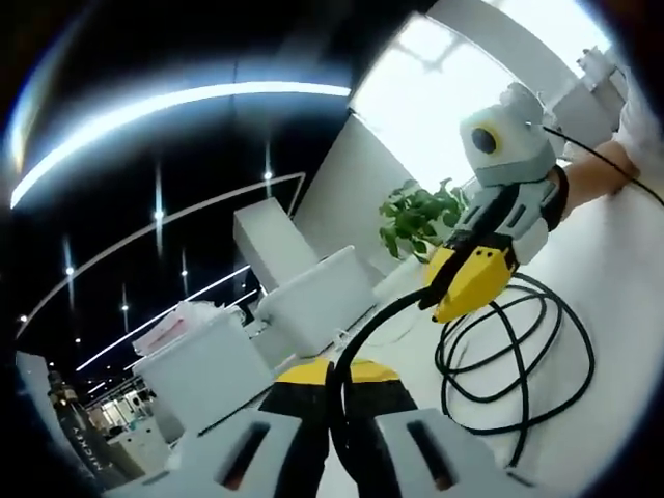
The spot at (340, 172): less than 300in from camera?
Yes.
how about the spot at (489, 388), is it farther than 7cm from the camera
Yes.
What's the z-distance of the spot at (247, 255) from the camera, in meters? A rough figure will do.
About 3.27m from the camera.
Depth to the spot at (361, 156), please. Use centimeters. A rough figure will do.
Close to 287cm.
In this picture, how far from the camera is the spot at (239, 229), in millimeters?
Looks like 3063mm.
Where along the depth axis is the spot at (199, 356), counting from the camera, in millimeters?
It's roughly 479mm from the lens.
